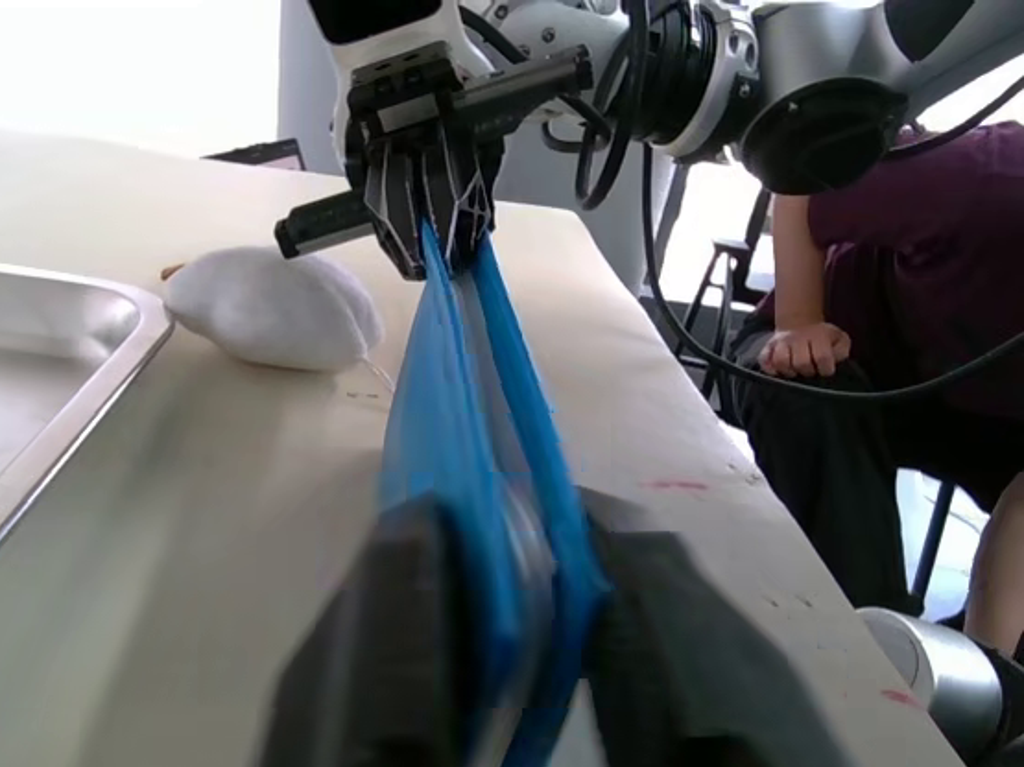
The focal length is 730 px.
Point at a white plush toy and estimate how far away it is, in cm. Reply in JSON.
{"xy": [275, 312], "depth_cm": 27.7}
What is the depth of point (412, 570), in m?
0.07
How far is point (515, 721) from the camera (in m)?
0.08
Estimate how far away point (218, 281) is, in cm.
27.3
